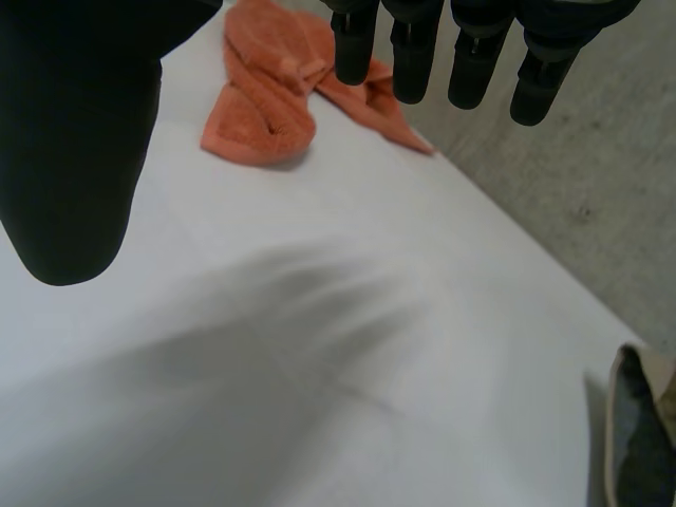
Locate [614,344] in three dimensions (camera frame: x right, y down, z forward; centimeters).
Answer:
(32.5, 11.0, 47.8)

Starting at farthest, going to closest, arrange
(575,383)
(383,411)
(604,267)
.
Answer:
1. (604,267)
2. (575,383)
3. (383,411)

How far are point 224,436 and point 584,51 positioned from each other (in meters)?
0.64

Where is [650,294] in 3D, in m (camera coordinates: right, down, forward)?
(0.422, 0.059, 0.550)

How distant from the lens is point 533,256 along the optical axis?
561 mm

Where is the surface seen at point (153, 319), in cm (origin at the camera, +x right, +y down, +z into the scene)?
(-8.0, 3.1, 18.4)

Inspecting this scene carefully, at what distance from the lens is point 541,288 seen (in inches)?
18.76

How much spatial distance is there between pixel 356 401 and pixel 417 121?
602 millimetres

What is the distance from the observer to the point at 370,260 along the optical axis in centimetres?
31.2

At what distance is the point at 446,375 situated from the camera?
26.2 centimetres

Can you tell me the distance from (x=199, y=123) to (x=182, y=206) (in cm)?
10.8

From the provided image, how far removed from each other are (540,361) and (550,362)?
1.7cm

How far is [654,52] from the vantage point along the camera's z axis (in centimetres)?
51.1

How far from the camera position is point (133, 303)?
184 millimetres

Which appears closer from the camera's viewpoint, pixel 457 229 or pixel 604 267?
pixel 457 229

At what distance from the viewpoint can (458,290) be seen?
1.164 ft

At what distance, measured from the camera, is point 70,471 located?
5.19 inches

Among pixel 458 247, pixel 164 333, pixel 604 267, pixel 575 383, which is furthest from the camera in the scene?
pixel 604 267

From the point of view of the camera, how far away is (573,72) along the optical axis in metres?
0.57

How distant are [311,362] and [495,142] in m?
0.55

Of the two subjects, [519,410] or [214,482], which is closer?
[214,482]

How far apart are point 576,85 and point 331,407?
22.87 inches

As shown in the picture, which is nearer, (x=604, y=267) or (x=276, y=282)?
(x=276, y=282)
